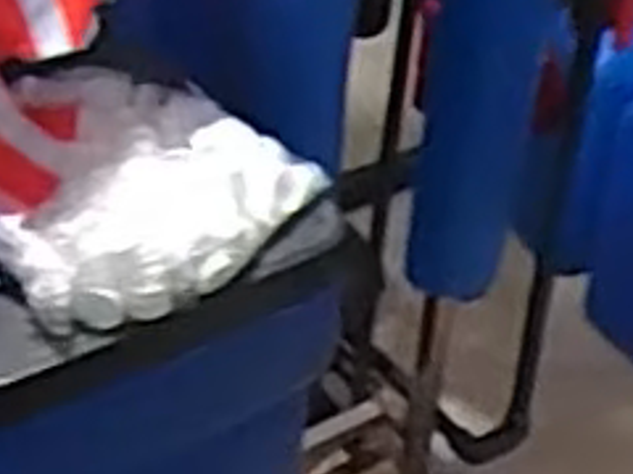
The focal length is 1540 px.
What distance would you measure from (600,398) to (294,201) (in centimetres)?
105.1

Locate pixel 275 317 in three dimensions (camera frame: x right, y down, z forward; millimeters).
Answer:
(-29, 58, 1108)

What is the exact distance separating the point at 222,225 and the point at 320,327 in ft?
0.467

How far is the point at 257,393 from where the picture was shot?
1157 millimetres

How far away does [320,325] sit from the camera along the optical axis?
1.133 metres

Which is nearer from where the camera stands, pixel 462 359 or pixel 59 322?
pixel 59 322

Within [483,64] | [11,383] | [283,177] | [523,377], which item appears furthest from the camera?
[523,377]

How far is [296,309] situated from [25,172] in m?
0.225

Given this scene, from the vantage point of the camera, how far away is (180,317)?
104.5cm

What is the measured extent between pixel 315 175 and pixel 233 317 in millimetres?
127

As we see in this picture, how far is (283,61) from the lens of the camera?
1335mm

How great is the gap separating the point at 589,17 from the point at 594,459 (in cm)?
73.7

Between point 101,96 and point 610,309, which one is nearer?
point 101,96

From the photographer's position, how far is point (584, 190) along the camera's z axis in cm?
209.6

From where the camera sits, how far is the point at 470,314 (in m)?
1.891

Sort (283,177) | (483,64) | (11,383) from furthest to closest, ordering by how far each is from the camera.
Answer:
(483,64) → (283,177) → (11,383)

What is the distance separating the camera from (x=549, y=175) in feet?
5.646

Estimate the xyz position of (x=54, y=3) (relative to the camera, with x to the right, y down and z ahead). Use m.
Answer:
(-0.160, -0.142, 0.930)

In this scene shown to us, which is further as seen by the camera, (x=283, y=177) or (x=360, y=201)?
(x=360, y=201)

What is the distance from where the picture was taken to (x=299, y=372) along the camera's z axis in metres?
1.157

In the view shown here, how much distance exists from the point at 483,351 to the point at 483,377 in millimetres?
41

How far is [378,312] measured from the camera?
2094 mm

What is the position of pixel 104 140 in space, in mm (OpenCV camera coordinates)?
(-146, -66, 1048)
